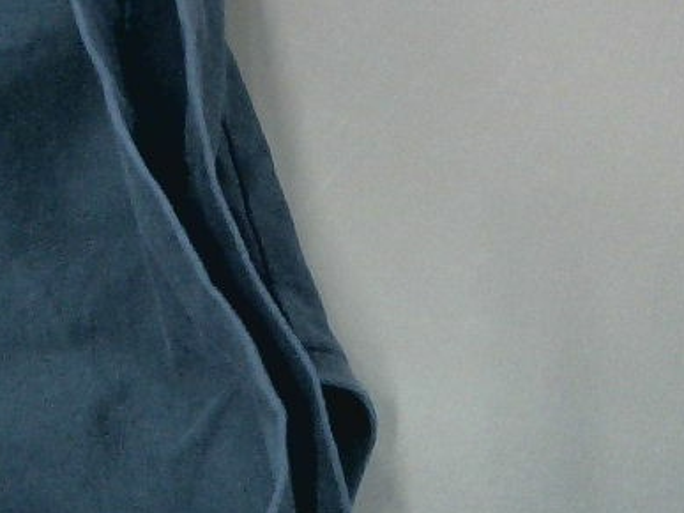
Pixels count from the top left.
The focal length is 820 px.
How far back from point [258, 308] is point [395, 227] along the optical axis, in centimetres? Number only. 3.6
Point [375, 29] or point [410, 253]: which one is nearer the camera? point [410, 253]
Report the depth value at point [580, 207]. (Unit: centimetres) Number only. 26.1
How far back from the lens is point [375, 305], in centimetres? Number only. 23.1
Checking: how far is point [34, 112] from my camera right now, in centimetres? Number only. 23.8
How far does point [34, 112] sit from point [410, 253], in centimetres? Number only. 11.8
